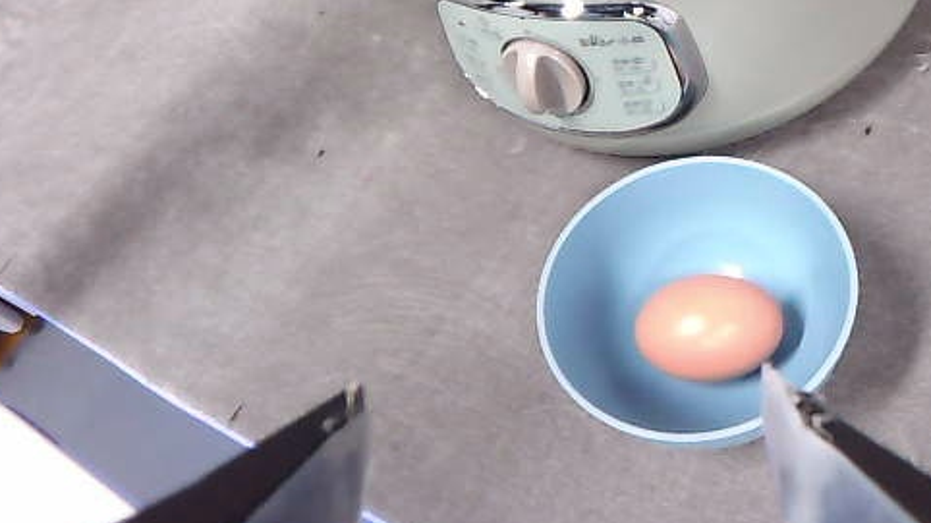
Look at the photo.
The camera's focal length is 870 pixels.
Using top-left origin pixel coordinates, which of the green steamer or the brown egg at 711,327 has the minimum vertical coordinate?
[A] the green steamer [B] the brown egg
A

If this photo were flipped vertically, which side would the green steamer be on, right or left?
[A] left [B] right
B

